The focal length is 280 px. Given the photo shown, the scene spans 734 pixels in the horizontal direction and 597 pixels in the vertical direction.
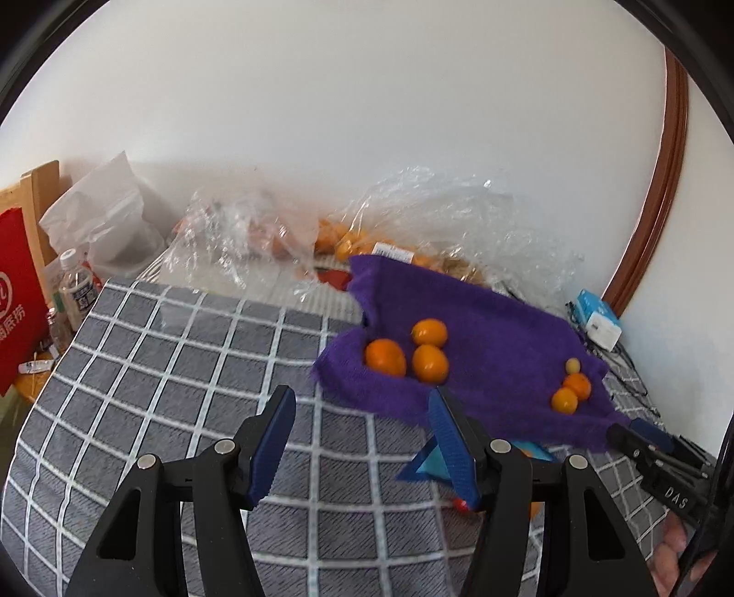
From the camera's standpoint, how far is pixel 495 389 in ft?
0.85

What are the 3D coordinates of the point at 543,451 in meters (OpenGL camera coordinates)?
(0.177, -0.129, -0.211)

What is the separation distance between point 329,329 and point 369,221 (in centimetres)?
20.4

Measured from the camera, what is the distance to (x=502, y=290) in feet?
1.29

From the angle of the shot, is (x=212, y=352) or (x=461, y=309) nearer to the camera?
(x=212, y=352)

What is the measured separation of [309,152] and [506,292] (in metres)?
0.38

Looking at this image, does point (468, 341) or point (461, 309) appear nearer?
point (468, 341)

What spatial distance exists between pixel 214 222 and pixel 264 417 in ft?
0.91

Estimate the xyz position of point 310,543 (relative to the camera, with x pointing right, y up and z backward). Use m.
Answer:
(-0.030, -0.131, -0.124)

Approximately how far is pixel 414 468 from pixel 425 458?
13 millimetres

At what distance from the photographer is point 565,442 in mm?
216

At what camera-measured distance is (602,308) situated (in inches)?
17.03

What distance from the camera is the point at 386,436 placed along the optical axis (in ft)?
0.66

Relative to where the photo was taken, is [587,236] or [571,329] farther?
[587,236]

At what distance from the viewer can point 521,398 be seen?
258 mm

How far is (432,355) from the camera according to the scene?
0.24 meters

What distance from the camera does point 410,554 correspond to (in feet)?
0.42
